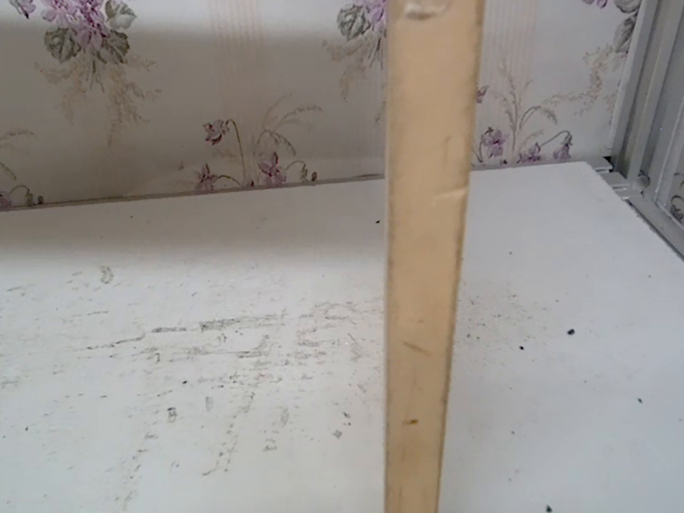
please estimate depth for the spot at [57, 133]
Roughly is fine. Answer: 47 cm
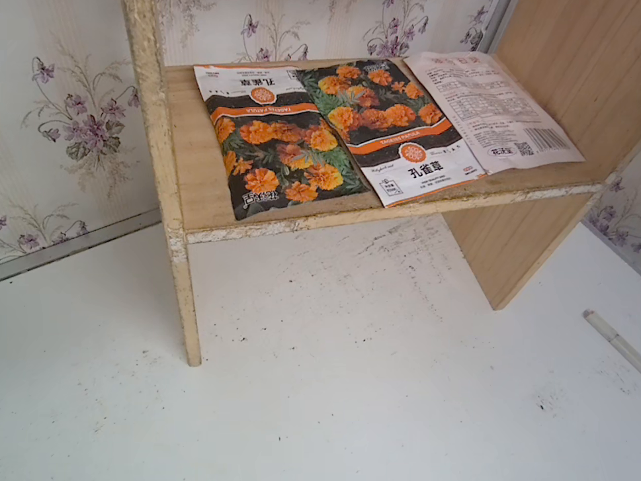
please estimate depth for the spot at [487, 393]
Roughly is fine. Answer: 51 cm
